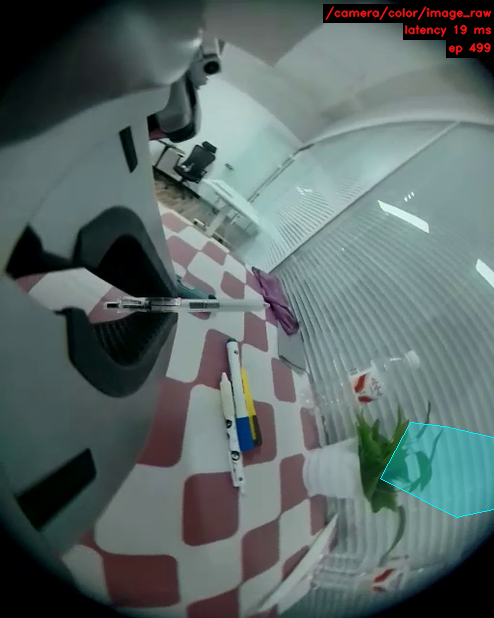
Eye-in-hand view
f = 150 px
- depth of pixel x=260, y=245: 105.0 cm.
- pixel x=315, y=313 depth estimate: 46.4 cm.
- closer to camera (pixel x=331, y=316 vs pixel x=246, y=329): Pixel x=246, y=329.
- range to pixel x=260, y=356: 25.5 cm.
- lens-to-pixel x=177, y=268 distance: 23.1 cm.
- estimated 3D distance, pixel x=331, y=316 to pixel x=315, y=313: 6.1 cm.
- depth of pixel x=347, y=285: 41.2 cm.
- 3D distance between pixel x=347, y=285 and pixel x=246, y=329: 36.8 cm.
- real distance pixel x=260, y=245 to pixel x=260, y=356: 97.3 cm.
